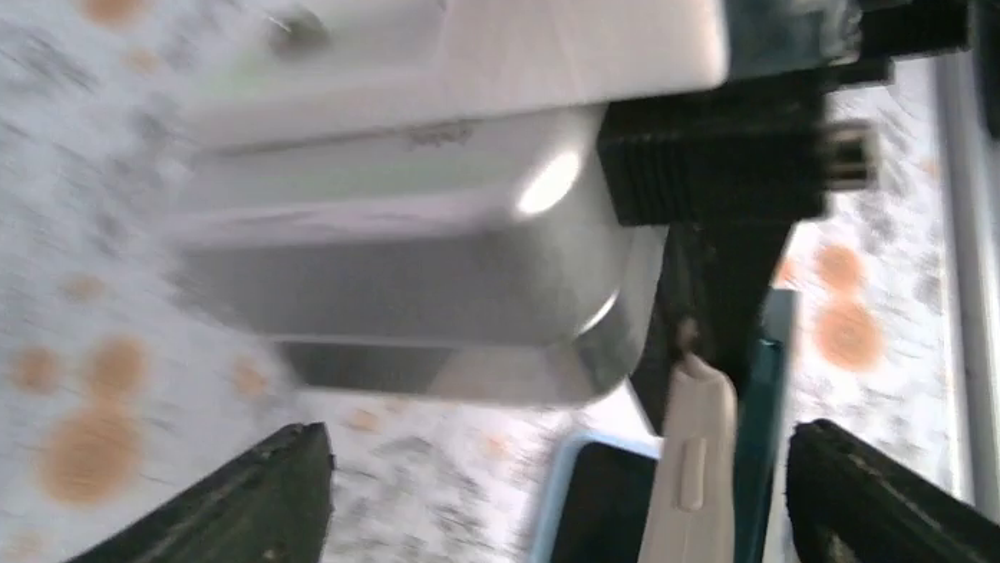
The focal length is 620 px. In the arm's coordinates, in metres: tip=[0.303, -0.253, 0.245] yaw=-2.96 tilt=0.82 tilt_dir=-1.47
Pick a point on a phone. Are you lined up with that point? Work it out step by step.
Phone: at (600, 486)
Spot straight below the gripper: (523, 475)
Offset right in the picture ≈ 0.038 m
Offset up in the picture ≈ -0.005 m
Picture right, in the arm's axes = (cos(yaw), sin(yaw)) = (cos(-2.96), sin(-2.96)) = (-0.984, -0.181)
Picture up, in the arm's axes = (-sin(yaw), cos(yaw)) = (0.181, -0.984)
Move = offset right × picture right + offset up × picture up = 0.038 × (-0.984, -0.181) + (-0.005) × (0.181, -0.984) = (-0.038, -0.002) m
New position = tip + move = (0.303, -0.253) + (-0.038, -0.002) = (0.265, -0.255) m
Distance to move = √((-0.038)² + (-0.002)²) = 0.038 m
Lined up (within 0.02 m)? 0.038 ≥ 0.02, so no
